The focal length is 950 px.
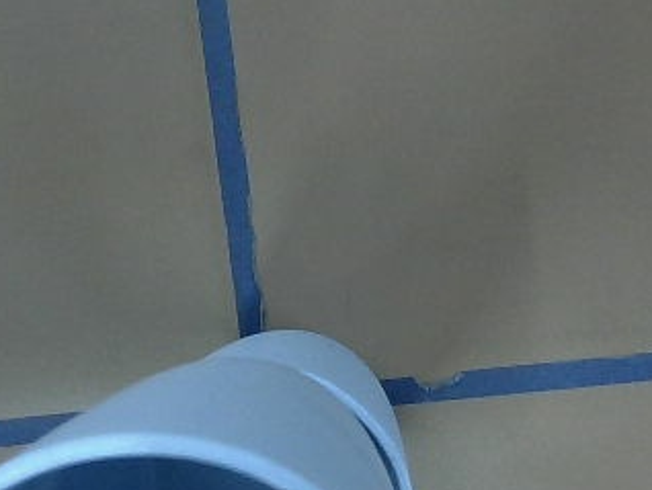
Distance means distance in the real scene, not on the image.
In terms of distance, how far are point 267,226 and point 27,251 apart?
0.086m

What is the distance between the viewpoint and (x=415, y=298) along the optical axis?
1.074 ft

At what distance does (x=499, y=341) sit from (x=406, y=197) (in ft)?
0.193

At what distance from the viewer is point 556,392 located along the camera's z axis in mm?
326

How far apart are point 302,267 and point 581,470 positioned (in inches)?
4.73

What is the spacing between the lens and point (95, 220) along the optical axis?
334 millimetres

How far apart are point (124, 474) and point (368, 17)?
168 millimetres

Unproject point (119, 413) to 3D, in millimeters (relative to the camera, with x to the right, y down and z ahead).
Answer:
(-38, 31, 176)

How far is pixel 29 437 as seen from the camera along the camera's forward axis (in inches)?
13.61

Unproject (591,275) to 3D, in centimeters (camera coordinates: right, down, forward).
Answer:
(9.0, 1.0, 32.1)

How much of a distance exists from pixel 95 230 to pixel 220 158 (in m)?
0.051

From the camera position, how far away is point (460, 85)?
1.043ft

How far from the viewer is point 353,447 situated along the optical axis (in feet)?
0.670

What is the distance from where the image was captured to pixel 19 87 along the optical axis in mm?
331

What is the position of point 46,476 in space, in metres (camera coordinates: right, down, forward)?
(-0.060, 0.050, 0.203)

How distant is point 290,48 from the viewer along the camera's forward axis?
0.322 metres

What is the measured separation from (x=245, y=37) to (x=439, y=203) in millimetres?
86

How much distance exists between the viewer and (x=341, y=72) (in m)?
0.321
